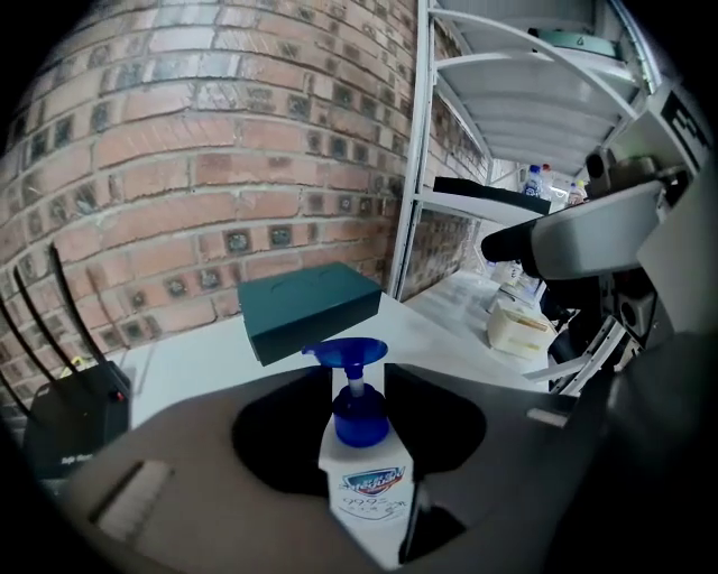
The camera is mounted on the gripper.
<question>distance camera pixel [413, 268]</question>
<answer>~0.701 m</answer>
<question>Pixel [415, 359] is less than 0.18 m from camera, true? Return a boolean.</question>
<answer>False</answer>
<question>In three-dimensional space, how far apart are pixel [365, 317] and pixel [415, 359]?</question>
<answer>~0.124 m</answer>
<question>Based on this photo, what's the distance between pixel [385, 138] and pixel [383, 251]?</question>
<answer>~0.322 m</answer>
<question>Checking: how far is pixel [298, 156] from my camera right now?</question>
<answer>~0.256 m</answer>
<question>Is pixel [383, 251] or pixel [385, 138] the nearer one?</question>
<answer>Pixel [385, 138]</answer>
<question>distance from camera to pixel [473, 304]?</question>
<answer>~0.707 m</answer>
